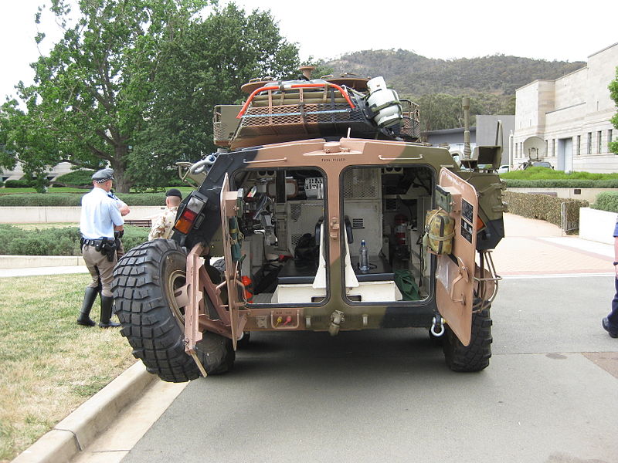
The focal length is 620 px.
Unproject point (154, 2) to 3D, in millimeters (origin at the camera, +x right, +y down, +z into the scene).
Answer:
(-7563, -11240, 30578)

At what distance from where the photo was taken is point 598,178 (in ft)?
95.4

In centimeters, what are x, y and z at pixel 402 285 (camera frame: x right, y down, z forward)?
(86, 49, 570)

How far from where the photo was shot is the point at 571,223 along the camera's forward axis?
54.4ft

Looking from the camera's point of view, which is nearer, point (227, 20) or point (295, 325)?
point (295, 325)

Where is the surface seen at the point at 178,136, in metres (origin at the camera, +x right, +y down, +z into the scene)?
(-6.22, -4.49, 29.58)

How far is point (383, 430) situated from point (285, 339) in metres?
2.71

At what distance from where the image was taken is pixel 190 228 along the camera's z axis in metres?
4.75

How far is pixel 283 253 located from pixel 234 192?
2.30 m

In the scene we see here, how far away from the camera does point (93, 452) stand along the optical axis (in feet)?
13.4

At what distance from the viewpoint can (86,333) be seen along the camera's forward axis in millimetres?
6520

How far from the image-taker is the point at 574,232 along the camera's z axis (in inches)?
653

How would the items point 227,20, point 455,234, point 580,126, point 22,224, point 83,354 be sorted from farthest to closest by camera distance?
point 580,126 > point 227,20 > point 22,224 > point 83,354 > point 455,234

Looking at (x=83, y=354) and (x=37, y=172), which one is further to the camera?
(x=37, y=172)

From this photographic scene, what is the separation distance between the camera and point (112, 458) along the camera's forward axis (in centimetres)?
399

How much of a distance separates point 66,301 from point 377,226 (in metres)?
4.44

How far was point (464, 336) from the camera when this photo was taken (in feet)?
14.3

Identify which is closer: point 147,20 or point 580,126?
point 147,20

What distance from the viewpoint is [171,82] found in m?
29.9

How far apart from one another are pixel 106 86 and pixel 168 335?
29464 mm

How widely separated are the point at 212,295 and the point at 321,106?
2.19 m

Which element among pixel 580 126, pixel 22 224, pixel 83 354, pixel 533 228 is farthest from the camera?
pixel 580 126

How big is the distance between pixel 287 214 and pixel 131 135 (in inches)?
1052
